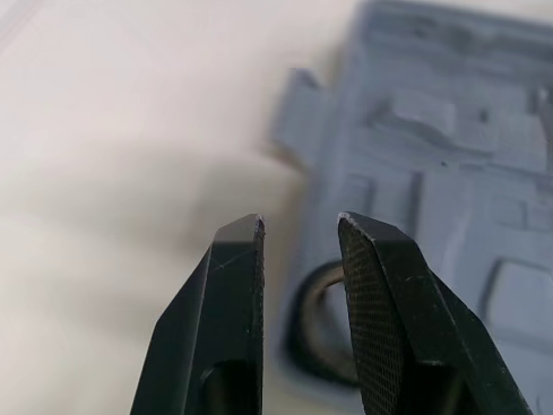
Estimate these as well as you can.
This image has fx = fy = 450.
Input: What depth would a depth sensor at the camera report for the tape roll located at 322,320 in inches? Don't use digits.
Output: six inches
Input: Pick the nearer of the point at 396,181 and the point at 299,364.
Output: the point at 299,364
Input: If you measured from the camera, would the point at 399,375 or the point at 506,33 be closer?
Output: the point at 399,375
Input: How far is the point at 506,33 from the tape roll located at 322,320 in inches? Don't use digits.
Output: seven inches
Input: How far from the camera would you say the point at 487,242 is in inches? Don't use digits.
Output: seven inches
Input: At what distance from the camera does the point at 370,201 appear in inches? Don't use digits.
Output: seven inches
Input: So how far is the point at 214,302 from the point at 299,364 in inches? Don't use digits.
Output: three inches
